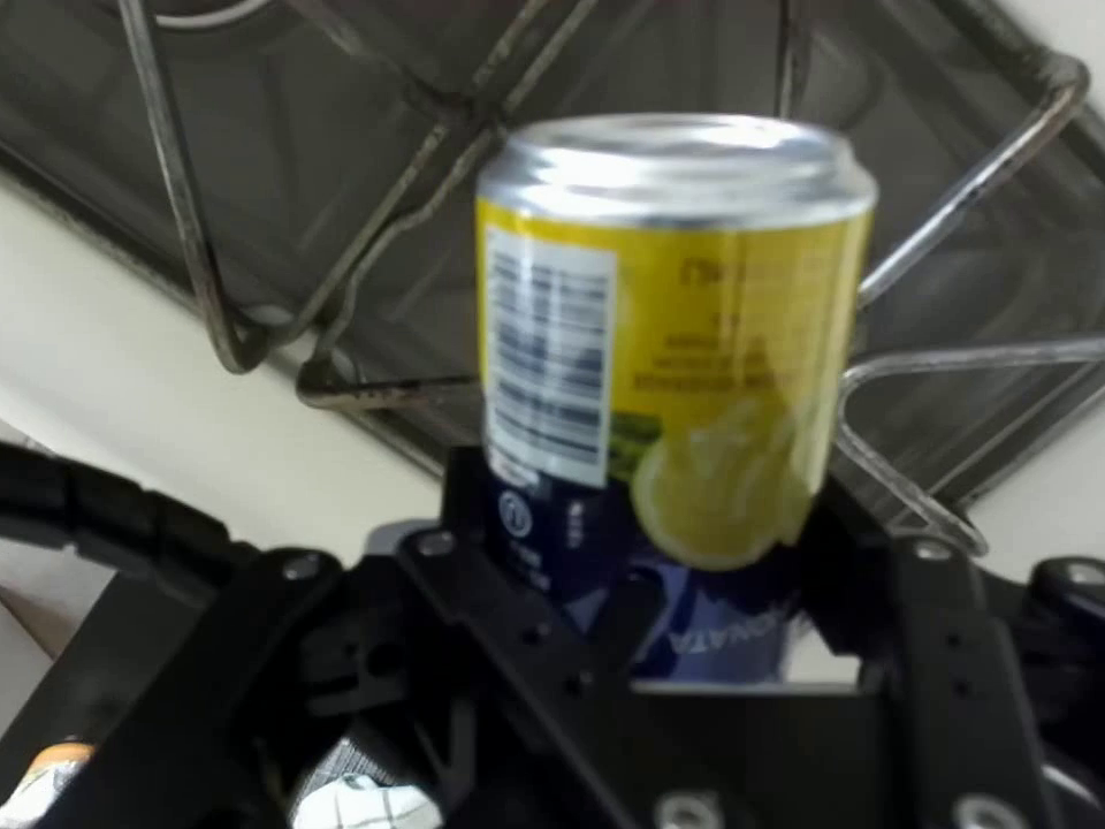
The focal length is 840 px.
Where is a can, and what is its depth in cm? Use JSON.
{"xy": [671, 226], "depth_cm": 10.3}
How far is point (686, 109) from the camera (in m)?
0.256
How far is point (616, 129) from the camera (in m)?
0.122
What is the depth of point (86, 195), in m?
0.274
